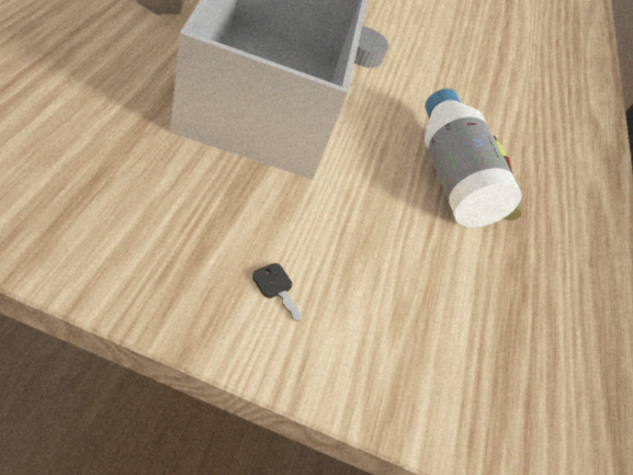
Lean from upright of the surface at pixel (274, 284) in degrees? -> 90°.
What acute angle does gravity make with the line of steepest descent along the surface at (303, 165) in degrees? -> 0°.
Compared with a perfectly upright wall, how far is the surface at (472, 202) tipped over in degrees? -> 0°.
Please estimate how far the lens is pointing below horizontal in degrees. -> 49°.
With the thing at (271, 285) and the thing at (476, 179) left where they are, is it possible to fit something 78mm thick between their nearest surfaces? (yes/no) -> Yes.
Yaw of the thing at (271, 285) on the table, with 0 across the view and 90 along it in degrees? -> 56°.
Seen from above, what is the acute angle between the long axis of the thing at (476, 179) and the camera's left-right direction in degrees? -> 80°.
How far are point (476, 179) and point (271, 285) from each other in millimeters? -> 174mm.
